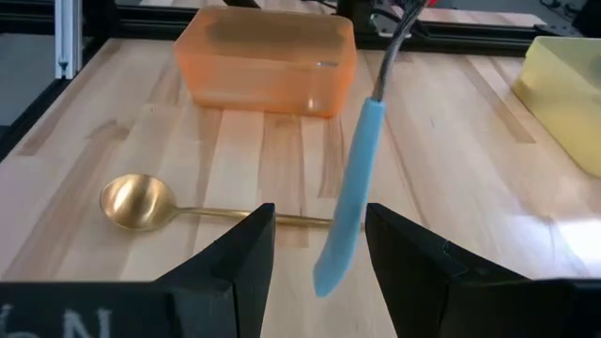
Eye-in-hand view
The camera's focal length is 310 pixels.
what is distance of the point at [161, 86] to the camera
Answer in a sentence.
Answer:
The distance between the lens and the point at [161, 86] is 14.5 in.
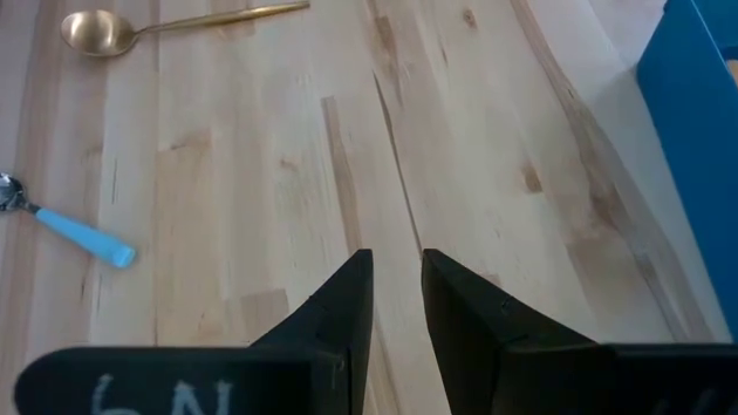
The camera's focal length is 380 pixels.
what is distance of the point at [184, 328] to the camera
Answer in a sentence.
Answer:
The distance between the lens and the point at [184, 328] is 9.6 in.
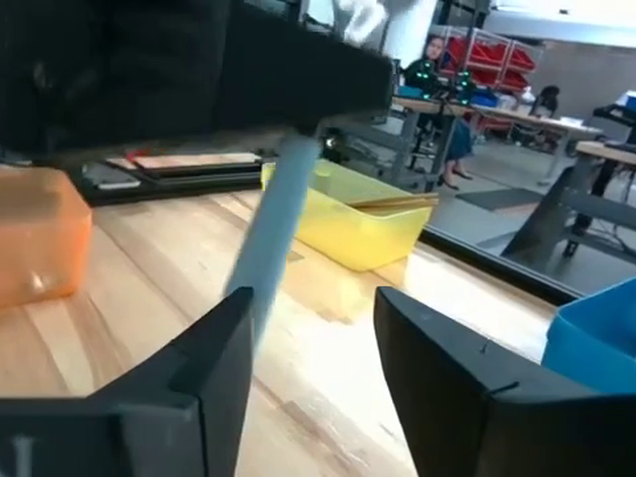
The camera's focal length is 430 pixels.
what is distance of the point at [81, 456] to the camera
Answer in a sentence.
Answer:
The distance between the lens and the point at [81, 456] is 1.4 in.
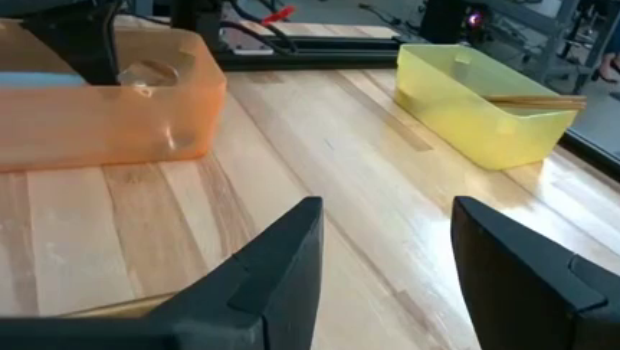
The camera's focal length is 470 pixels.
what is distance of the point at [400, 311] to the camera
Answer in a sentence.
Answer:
The distance between the lens and the point at [400, 311] is 11.5 in.
